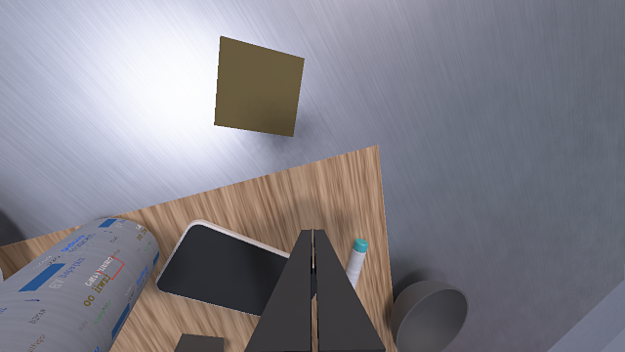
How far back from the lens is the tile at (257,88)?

Approximately 0.189 metres.

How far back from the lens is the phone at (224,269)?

Approximately 0.221 metres.

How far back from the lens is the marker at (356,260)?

Approximately 0.261 metres.

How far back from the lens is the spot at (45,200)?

Approximately 0.173 metres.

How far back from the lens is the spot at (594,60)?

Approximately 0.316 metres.

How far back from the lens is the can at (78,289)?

Approximately 0.120 metres.

